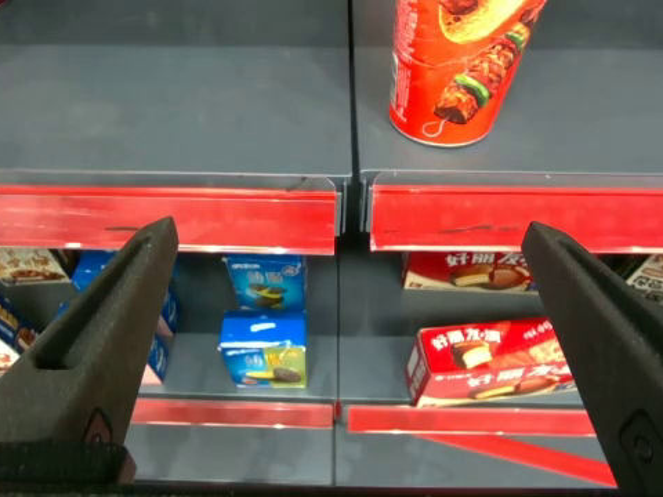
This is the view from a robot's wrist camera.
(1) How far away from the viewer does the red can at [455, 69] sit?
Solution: Its depth is about 9.0 in.
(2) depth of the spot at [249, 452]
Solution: Roughly 31.3 in from the viewpoint.
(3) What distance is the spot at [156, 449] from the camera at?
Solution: Maybe 31.1 in.
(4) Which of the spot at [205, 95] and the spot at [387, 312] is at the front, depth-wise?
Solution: The spot at [205, 95], I think.
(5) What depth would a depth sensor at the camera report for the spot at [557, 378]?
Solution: I'd say 20.7 in.
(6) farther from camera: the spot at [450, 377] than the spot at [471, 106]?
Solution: Yes.
